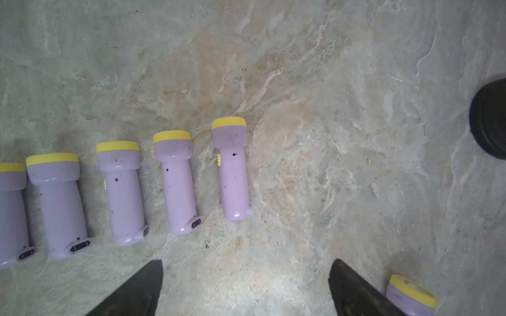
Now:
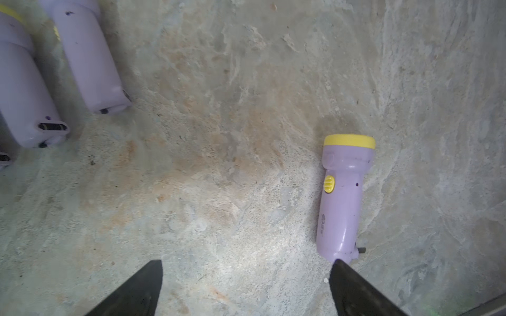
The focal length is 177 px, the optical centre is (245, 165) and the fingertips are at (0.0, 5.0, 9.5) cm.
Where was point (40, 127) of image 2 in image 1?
[192, 225]
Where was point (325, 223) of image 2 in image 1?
out of view
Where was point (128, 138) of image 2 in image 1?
[238, 233]
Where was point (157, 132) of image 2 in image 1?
[261, 234]
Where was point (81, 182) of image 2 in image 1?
[194, 259]
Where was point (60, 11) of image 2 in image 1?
[228, 152]
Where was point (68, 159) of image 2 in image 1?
[189, 238]
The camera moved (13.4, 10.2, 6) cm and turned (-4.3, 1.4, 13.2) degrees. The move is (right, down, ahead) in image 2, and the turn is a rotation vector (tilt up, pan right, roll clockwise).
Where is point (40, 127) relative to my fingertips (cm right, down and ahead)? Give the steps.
Match in image 1: (192, 225)
Lens distortion: small
Without the rotation = (192, 225) rotated by (4.3, -1.4, -13.2) degrees = (202, 222)
Disparity in x = 202 - 40 = 162 px
Pixels from centre = 202 - 245 = -43 px
Depth = (focal length * move right - pixels from centre * move ahead) / disparity = (177 * 13.4 - (-43) * 6) / 162 = (2371.8 - (-258)) / 162 = 2629.8 / 162 = 16.2 cm
Right of the camera = (x - centre x) * depth / focal length = (40 - 245) * 16.2 / 177 = -18.8 cm
Down from the camera = (y - centre y) * depth / focal length = (127 - 165) * 16.2 / 177 = -3.5 cm
From the fingertips = (right, down, depth) - fingertips = (-18.8, -3.5, 16.2) - (0.0, 5.0, 9.5) = (-18.8, -8.5, 6.7) cm
Would the fingertips close on that exact spot? no
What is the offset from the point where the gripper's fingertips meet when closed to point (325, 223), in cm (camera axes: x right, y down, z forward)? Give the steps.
Match in image 1: out of view, so can't triangulate
Depth by eye ~ 18.8 cm
Right of the camera ~ 8.4 cm
Down from the camera ~ 5.8 cm
From the fingertips = (right, down, depth) - fingertips = (8.4, 5.8, 18.8) - (0.0, 5.0, 9.5) = (8.4, 0.8, 9.3) cm
Would the fingertips close on that exact spot? no
